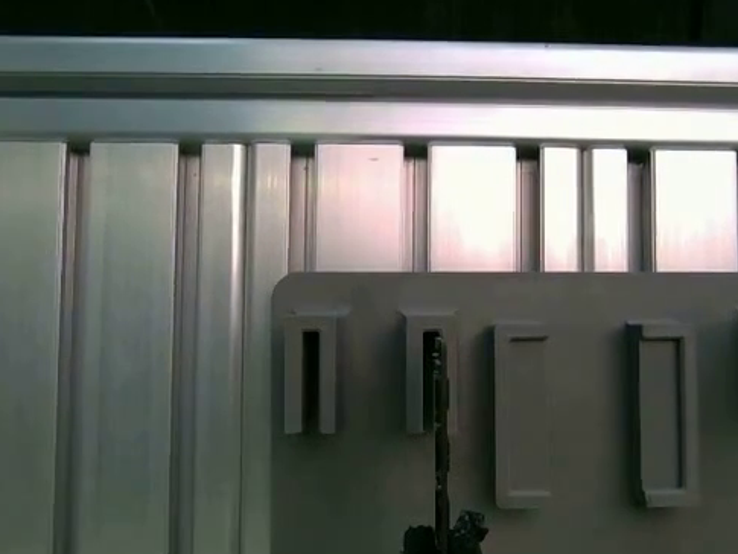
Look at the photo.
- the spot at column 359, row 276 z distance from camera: 20 centimeters
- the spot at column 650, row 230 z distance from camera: 21 centimeters
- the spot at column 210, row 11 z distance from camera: 102 centimeters
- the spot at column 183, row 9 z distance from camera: 102 centimeters
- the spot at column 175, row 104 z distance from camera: 22 centimeters
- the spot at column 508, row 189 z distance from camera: 21 centimeters
